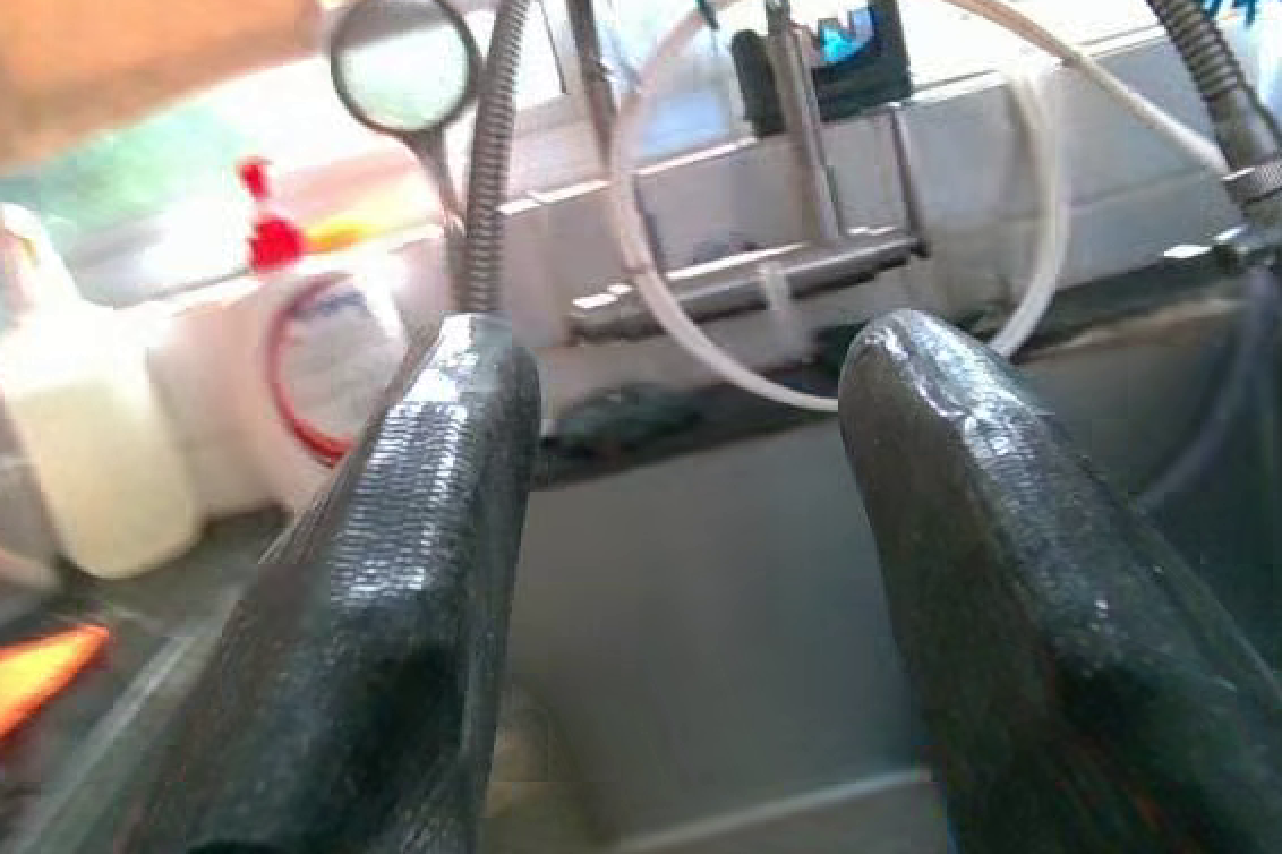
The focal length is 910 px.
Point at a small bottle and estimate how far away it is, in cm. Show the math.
Pixel: (69, 365)
Endpoints: (8, 204), (149, 567)
Apparent size = √((149 − 8)² + (567 − 204)²) = 389 px
Real size ≈ 20.2 cm
Distance from the camera = focal length × real size / apparent size = 910 × 20.2 / 389 = 47.3 cm
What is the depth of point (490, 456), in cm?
7.2
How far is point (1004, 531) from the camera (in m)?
0.064
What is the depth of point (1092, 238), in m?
0.495
